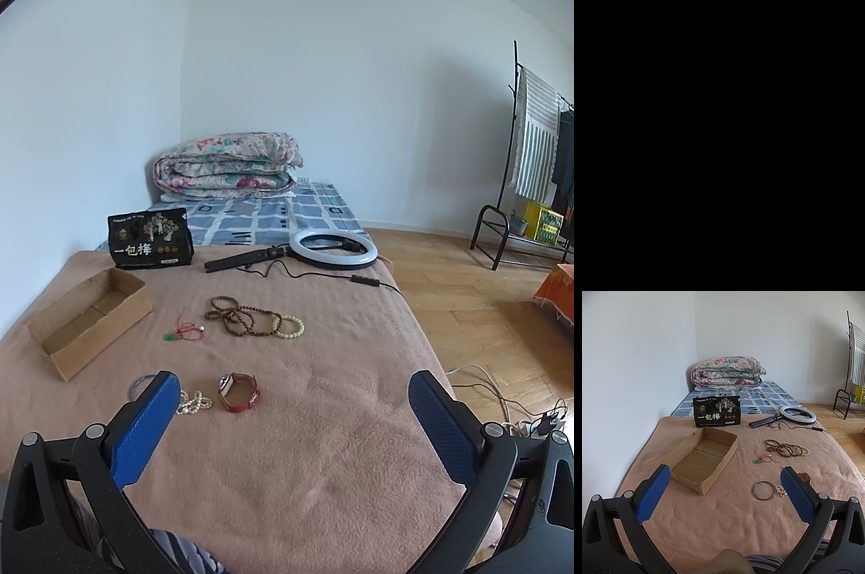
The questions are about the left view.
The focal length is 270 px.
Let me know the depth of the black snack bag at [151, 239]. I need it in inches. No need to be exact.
25 in
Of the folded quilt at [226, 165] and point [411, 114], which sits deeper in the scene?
point [411, 114]
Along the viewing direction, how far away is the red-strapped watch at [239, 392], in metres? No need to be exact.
0.37 m
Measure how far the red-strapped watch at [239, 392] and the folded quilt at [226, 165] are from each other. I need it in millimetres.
1128 mm
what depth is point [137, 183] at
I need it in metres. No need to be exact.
1.09 m
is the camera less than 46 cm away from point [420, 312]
no
